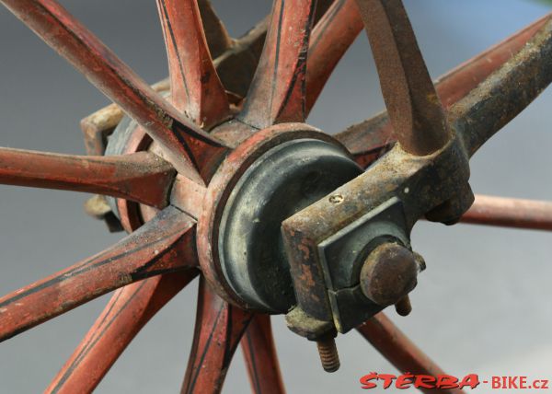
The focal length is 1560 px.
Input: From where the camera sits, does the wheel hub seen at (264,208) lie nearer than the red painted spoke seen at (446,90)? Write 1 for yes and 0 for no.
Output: 1
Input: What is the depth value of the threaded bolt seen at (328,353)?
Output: It's roughly 602 millimeters from the lens.
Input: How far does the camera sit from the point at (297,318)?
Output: I'd estimate 593 millimeters.
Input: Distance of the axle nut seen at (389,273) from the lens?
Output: Approximately 562 millimeters.
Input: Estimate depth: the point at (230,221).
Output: Looks like 607 millimeters.
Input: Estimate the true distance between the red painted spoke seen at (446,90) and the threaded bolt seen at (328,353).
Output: They're about 160 millimeters apart.
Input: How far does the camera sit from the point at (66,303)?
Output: Approximately 595 millimeters.
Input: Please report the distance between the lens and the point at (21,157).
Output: 590 millimeters, roughly.
